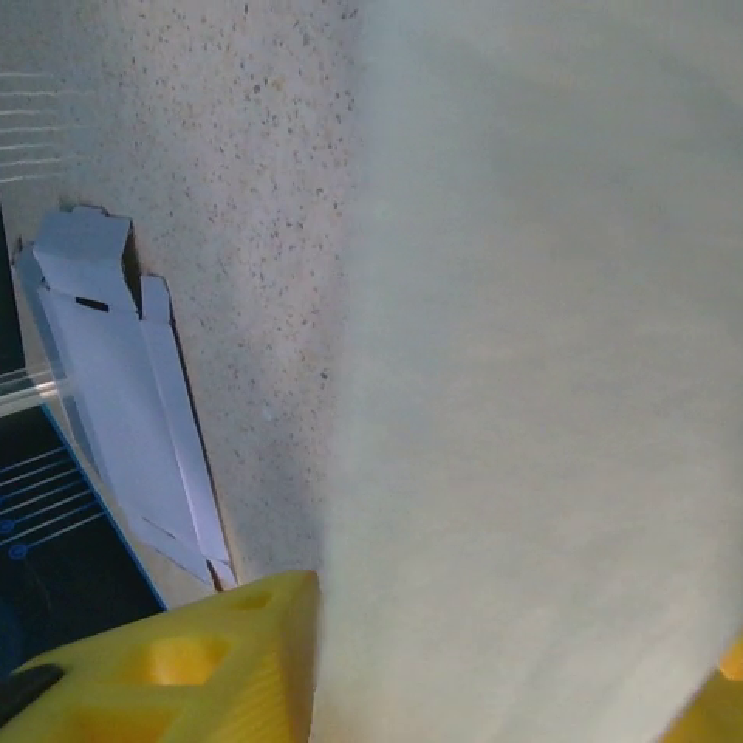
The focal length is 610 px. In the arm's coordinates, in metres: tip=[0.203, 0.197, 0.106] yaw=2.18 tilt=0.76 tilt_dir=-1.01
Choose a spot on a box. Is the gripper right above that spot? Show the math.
Box: at (618, 341)
Spot straight below the gripper: (703, 407)
Error right in the picture ~ -0.026 m
Error up in the picture ~ 0.010 m
Picture right, in the arm's axes = (cos(yaw), sin(yaw)) = (cos(2.18), sin(2.18)) = (-0.572, 0.820)
Picture up, in the arm's axes = (-sin(yaw), cos(yaw)) = (-0.820, -0.572)
Move = error right * picture right + error up * picture up = -0.026 * (-0.572, 0.820) + 0.010 * (-0.820, -0.572) = (0.007, -0.027) m
New position = tip + move = (0.203, 0.197) + (0.007, -0.027) = (0.210, 0.170) m
Distance to move = sqrt(0.007**2 + (-0.027)**2) = 0.028 m
Lined up (within 0.02 m)? 0.028 >= 0.02, so no
